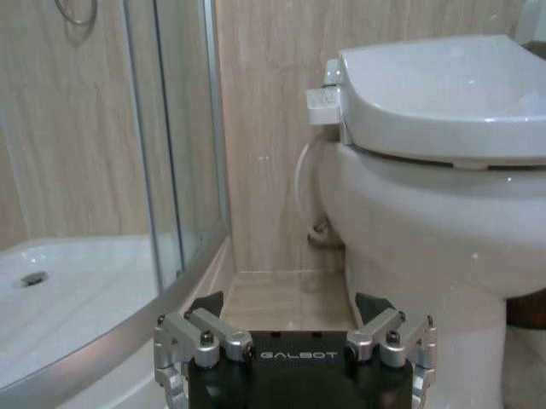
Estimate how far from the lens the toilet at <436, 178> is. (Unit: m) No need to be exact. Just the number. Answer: 0.38
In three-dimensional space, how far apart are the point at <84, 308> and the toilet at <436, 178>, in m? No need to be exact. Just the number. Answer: 0.91
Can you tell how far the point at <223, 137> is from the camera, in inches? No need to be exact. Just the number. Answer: 41
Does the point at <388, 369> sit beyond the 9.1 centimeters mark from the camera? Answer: Yes.
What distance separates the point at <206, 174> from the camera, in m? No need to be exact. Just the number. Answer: 1.02
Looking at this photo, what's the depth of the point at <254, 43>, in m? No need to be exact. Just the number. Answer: 0.96
